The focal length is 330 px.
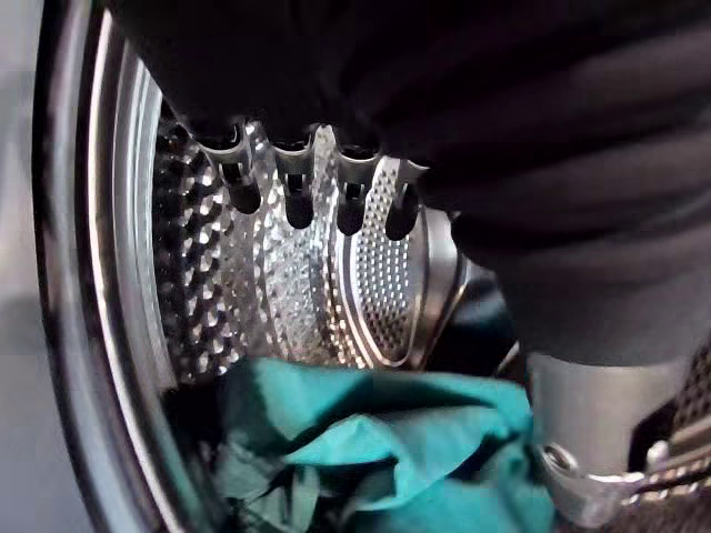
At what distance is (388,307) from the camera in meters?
0.54

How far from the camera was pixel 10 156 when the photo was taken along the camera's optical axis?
13.4 cm

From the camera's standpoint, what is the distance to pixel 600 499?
128 millimetres

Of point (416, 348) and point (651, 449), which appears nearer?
point (651, 449)

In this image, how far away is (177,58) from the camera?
0.07 metres

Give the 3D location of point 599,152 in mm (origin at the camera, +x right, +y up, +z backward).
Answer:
(33, 18, -48)

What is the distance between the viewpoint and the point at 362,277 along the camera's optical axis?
50.4 cm

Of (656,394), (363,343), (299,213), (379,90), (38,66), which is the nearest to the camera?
(379,90)

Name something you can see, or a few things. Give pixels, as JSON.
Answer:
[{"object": "washer drum", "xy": [279, 301]}]

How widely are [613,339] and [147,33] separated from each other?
120 mm

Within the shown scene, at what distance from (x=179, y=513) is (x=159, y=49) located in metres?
0.17

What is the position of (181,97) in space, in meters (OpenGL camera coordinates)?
(-0.044, 0.043, -0.081)

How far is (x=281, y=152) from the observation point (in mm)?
137

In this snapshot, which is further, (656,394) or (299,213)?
(299,213)

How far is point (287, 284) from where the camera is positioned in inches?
15.53

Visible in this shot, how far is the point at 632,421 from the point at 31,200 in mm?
227

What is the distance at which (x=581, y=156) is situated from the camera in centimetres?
5.0

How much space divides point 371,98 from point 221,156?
0.09 m
